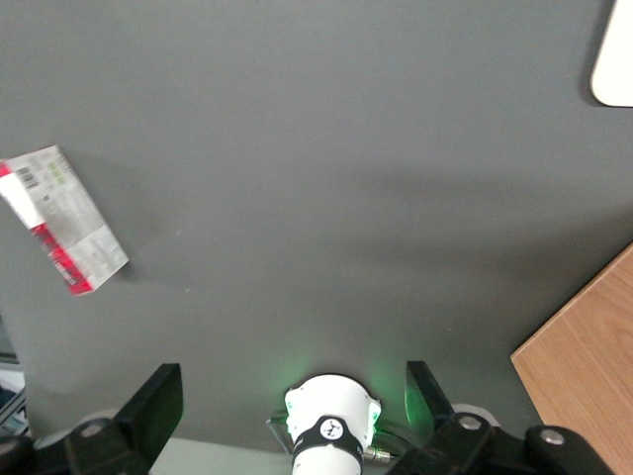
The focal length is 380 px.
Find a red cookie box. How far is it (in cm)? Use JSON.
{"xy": [61, 219], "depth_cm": 56.1}
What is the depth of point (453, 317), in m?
0.65
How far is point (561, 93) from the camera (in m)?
0.48
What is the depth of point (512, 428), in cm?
74.6
